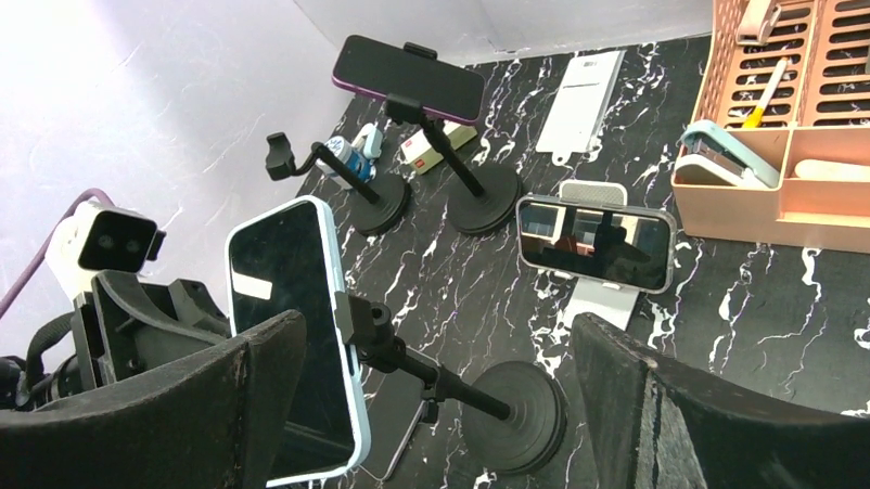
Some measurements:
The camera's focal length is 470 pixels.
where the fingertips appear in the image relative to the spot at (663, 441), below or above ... Above.
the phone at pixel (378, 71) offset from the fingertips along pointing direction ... 35.5 cm.
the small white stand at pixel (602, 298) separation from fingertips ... 37.4 cm.
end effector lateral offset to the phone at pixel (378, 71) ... 6.8 cm to the left.
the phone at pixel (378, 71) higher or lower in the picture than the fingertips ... Higher.
